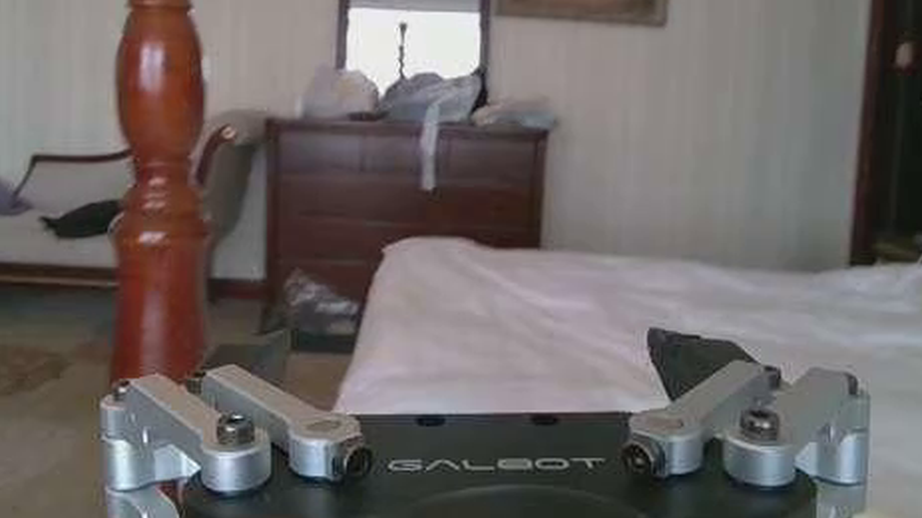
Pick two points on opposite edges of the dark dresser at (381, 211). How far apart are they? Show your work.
True size ≈ 113.8 cm
Edge pixels: (267, 211), (540, 211)
Apparent size = 540 - 267 = 273 px
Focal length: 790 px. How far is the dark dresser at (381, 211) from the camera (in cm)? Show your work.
Distance = focal length · true size / apparent size = 790 · 113.8 / 273 = 329.3 cm
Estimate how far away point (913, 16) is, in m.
3.55
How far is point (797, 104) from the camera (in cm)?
375.7
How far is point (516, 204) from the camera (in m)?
3.28
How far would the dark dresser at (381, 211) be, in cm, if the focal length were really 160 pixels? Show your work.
Distance = focal length · true size / apparent size = 160 · 113.8 / 273 = 66.7 cm
